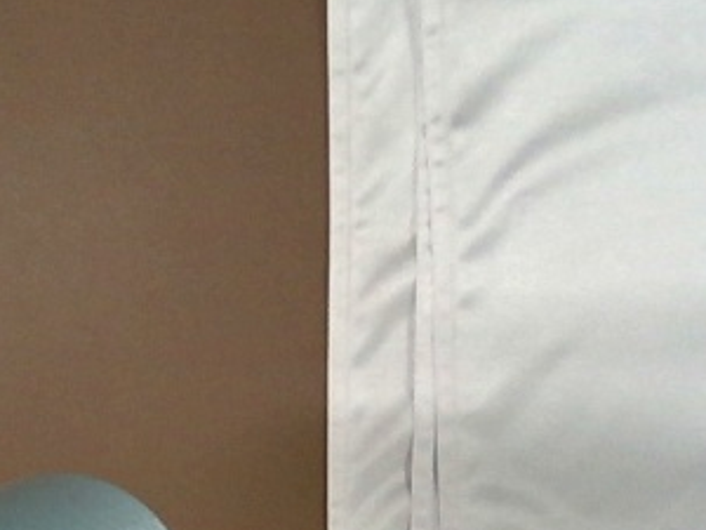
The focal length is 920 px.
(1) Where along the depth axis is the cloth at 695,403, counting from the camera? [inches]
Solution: About 19 inches.
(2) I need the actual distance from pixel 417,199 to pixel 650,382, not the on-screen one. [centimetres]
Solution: About 15 centimetres.
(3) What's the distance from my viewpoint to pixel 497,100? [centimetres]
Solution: About 48 centimetres.
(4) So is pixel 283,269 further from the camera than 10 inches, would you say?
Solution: Yes.
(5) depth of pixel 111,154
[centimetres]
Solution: About 47 centimetres.
